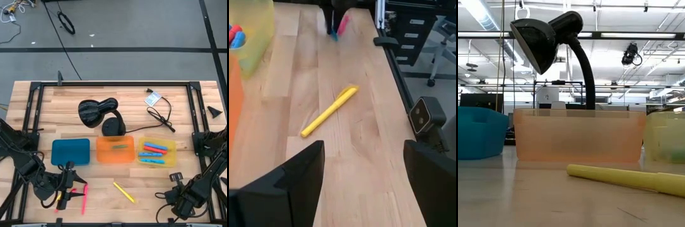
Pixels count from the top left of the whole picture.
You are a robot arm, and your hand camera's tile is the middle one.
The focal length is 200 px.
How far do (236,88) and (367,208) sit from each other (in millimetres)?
238

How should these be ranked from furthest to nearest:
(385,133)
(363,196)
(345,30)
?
(345,30) → (385,133) → (363,196)

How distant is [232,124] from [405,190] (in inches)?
9.66

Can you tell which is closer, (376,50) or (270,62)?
(270,62)

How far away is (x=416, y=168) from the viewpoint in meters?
0.090

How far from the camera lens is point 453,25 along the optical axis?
143.3 centimetres

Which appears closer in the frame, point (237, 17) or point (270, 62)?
point (270, 62)

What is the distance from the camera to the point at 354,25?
523 mm

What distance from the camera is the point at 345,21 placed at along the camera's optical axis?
20.81 inches

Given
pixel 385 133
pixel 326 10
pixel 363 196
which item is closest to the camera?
pixel 363 196

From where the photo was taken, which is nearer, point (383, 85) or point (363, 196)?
point (363, 196)

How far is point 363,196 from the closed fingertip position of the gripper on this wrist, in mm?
167

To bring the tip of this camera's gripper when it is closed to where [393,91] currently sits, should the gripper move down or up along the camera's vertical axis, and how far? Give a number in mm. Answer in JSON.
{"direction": "up", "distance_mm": 61}

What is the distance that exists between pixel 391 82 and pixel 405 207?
232 mm

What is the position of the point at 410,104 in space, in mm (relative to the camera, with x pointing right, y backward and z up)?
(121, -361, 15)

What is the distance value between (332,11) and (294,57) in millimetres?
134

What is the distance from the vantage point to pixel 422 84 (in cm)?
169.1

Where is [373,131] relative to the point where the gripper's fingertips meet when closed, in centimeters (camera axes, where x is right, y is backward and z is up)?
(3.6, -20.9, -0.8)

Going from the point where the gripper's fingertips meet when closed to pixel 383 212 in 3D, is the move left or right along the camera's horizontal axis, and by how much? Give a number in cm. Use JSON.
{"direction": "right", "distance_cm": 3.7}

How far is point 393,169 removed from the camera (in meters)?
0.281

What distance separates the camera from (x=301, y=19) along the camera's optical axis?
51.5 centimetres

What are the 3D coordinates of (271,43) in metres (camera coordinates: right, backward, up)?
(-0.151, -0.435, 0.148)

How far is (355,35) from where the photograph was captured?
0.494 m

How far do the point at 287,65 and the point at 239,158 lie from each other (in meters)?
0.200

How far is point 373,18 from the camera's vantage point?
0.558 m

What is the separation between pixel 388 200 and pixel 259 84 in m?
0.276

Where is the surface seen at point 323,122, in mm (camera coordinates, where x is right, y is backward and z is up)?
(-29, -319, -14)
